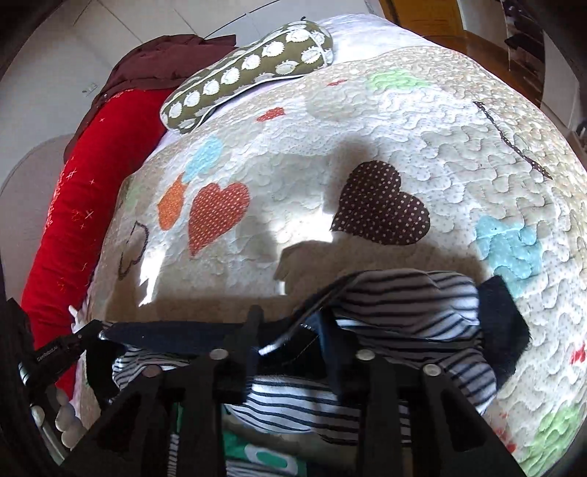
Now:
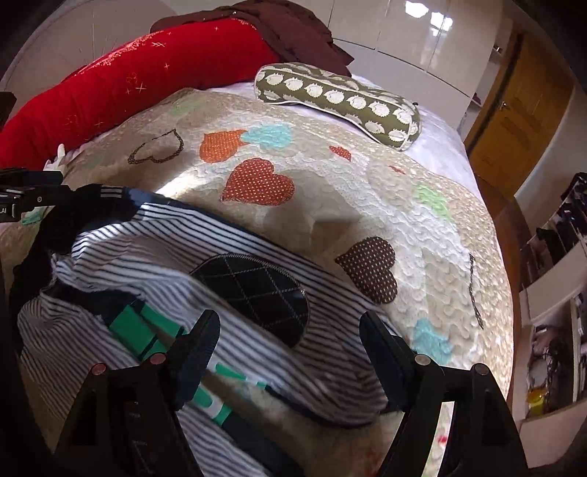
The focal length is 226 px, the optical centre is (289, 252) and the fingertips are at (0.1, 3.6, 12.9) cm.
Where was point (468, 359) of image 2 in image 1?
[560, 232]
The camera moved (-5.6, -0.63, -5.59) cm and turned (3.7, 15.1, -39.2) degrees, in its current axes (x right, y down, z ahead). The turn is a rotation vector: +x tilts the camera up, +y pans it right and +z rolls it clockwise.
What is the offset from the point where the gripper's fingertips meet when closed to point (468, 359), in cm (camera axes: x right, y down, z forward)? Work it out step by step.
Same point in image 1: (560, 232)
Lens distortion: too large to triangulate
Estimated depth ≈ 16.3 cm
Right of the camera ≈ 19.0 cm
Down from the camera ≈ 11.4 cm
Offset = (right, down, depth) - fingertips = (19.0, 11.4, 16.3) - (0.1, 3.6, 12.9) = (18.9, 7.8, 3.4) cm
Between the fingers? no
